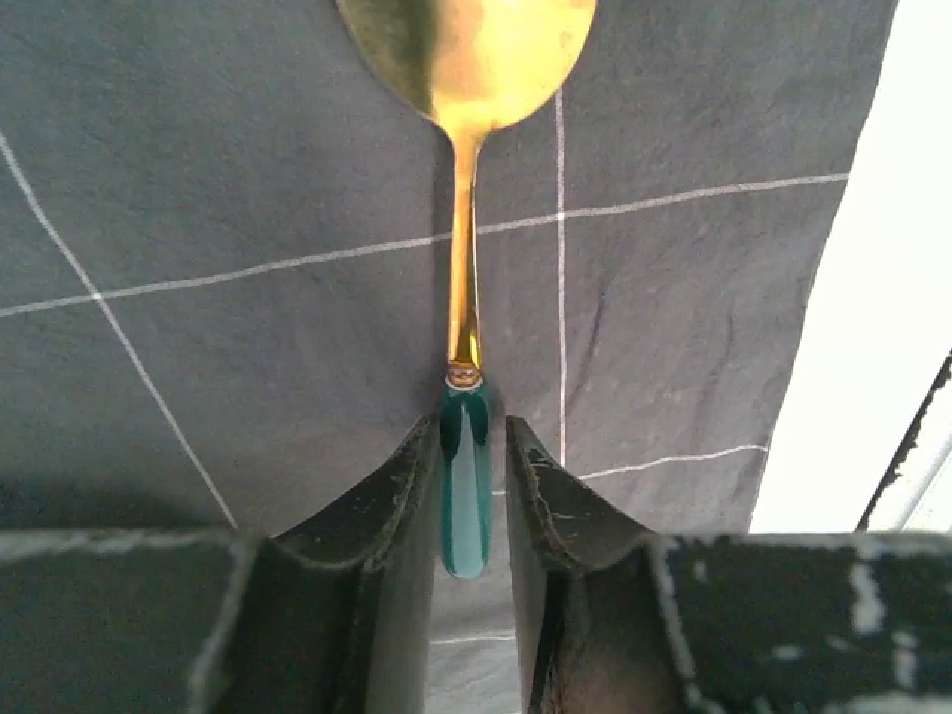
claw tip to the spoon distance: 8.6cm.
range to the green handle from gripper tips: 1.0cm.
